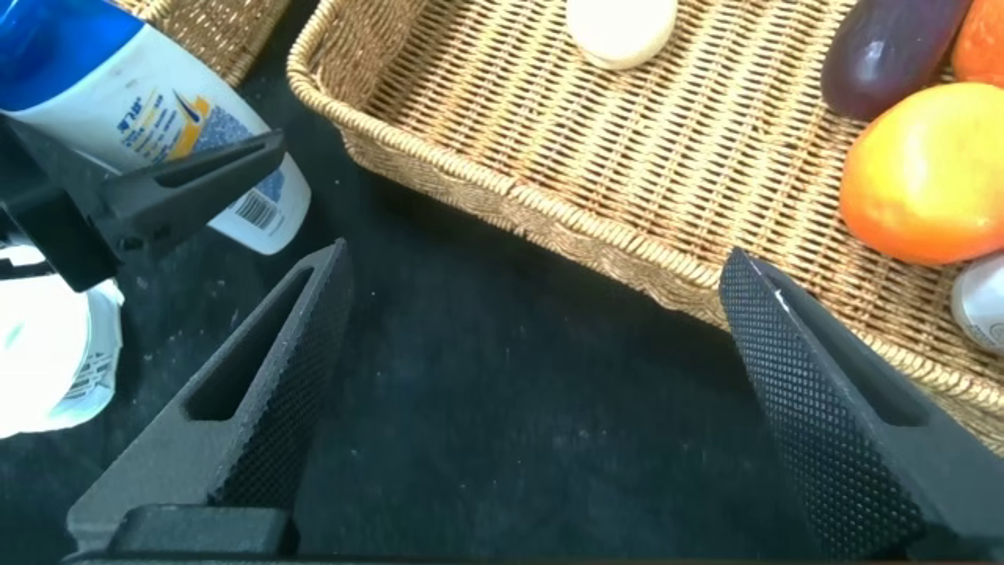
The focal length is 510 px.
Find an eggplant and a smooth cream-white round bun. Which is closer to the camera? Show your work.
Eggplant: at (894, 36), depth ≈ 22.2 cm
Smooth cream-white round bun: at (618, 29), depth ≈ 26.4 cm
Comparison: 22.2 < 26.4
Answer: eggplant
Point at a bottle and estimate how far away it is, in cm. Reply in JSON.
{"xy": [102, 83], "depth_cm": 17.2}
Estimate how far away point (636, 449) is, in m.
0.246
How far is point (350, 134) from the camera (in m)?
0.269
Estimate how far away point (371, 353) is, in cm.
27.9
